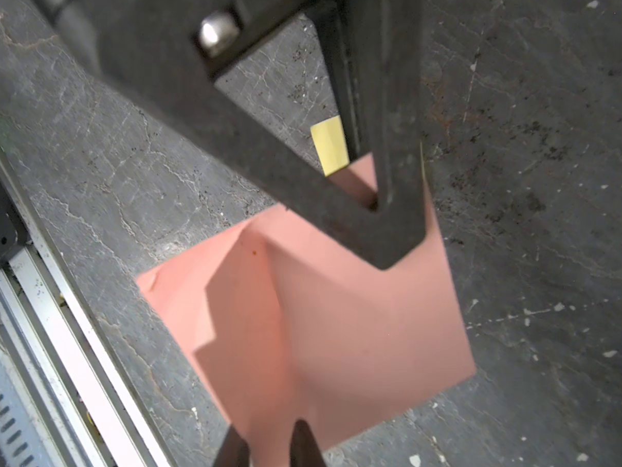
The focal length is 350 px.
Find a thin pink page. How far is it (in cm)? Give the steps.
Pixel: (324, 325)
Endpoints: (265, 210), (393, 416)
Apparent span = √((393 − 265)² + (416 − 210)²) = 243 px
True span ≈ 7.1 cm
Distance from the camera = focal length × true span ÷ apparent span = 350 × 7.1 ÷ 243 = 10.2 cm
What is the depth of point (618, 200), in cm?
21.6
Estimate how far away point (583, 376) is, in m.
0.215
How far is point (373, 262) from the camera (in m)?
0.087
